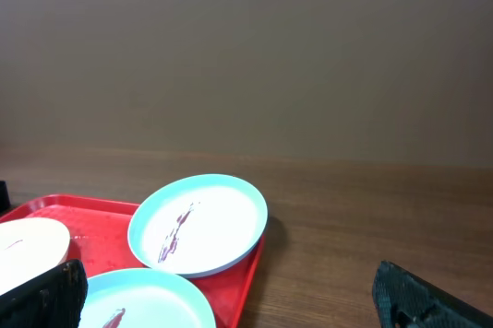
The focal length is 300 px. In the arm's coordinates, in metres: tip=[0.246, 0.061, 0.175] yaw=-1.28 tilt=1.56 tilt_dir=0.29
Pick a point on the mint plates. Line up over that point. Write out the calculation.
Mint plates: pixel (200, 226)
Spot straight below the gripper: below the picture
Gap right in the picture ~ -0.053 m
Gap up in the picture ~ 0.265 m
Picture right, in the arm's axes = (cos(yaw), sin(yaw)) = (cos(-1.28), sin(-1.28)) = (0.287, -0.958)
Picture up, in the arm's axes = (-sin(yaw), cos(yaw)) = (0.958, 0.287)
Move = gap right * picture right + gap up * picture up = -0.053 * (0.287, -0.958) + 0.265 * (0.958, 0.287) = (0.239, 0.127) m
Target = tip + move = (0.246, 0.061) + (0.239, 0.127) = (0.485, 0.188) m
Distance to move = sqrt(0.239**2 + 0.127**2) = 0.271 m
Already lined up (within 0.02 m)? 0.271 >= 0.02, so no
